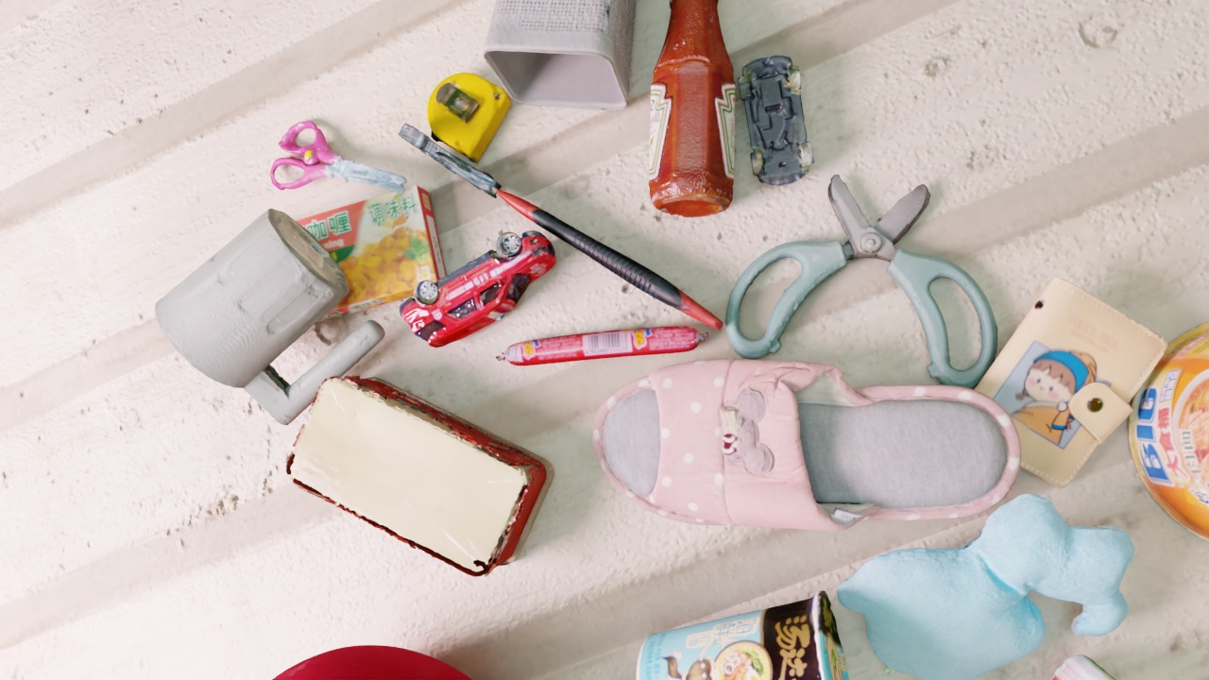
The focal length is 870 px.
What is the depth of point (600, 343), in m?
0.610
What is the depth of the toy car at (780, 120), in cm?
60.3
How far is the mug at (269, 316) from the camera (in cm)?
61.6
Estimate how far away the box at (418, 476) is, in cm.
60.6
